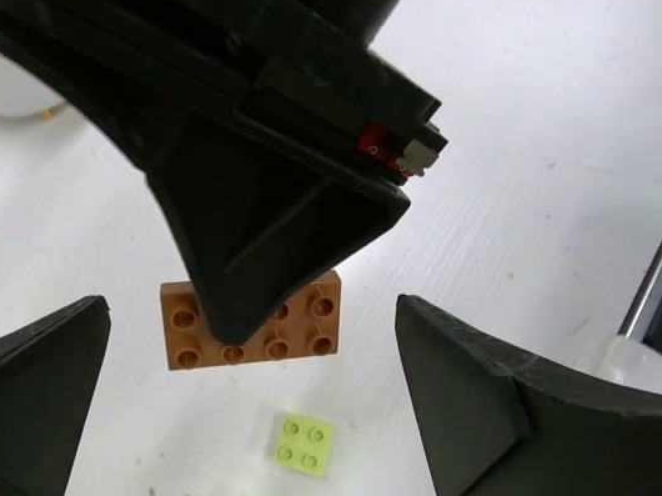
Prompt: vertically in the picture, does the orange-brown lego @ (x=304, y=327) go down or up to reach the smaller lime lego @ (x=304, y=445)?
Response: down

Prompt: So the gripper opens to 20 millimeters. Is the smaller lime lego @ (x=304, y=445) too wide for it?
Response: yes

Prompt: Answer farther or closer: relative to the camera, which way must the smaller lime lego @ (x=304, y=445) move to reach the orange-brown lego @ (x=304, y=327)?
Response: closer

